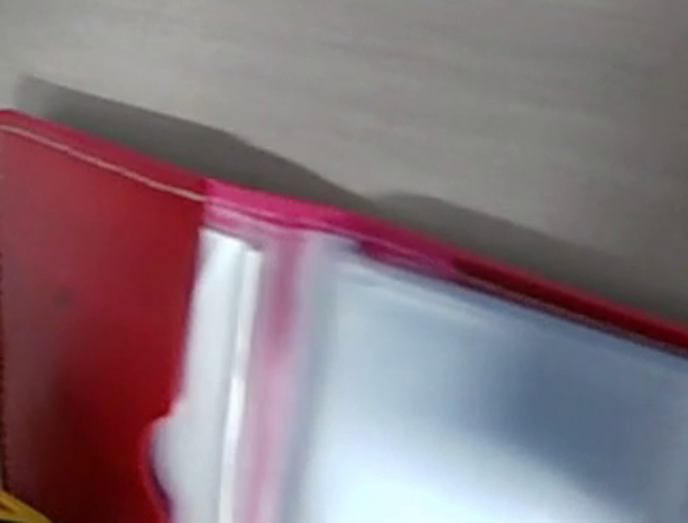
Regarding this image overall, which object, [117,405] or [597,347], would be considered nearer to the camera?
[597,347]

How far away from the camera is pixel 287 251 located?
0.136m

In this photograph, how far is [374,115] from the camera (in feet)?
0.429

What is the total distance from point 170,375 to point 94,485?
39 millimetres

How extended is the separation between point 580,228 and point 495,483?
37 mm

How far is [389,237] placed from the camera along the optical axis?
5.14 inches

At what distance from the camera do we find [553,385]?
0.115 m

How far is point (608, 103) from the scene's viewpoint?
11.2cm

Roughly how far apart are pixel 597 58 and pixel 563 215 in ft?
0.071

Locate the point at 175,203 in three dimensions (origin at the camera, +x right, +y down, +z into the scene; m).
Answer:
(-0.028, -0.010, 0.148)

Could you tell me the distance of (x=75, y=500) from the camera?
18.0 centimetres

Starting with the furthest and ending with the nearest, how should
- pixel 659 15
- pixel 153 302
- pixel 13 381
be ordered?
1. pixel 13 381
2. pixel 153 302
3. pixel 659 15

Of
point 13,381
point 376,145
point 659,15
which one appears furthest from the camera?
point 13,381

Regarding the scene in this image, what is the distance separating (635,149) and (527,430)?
4.0cm

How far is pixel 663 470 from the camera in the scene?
10.9 cm

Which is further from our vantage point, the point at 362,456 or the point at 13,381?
the point at 13,381

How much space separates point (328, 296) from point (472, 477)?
1.34 inches

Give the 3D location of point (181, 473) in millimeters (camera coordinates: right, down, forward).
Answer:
(-29, 38, 156)

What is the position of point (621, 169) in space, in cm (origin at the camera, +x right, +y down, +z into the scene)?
(3.6, -1.2, 11.3)

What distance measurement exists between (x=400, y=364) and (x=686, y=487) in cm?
4.4

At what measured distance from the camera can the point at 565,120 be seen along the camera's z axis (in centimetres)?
11.6

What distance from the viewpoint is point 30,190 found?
169 millimetres
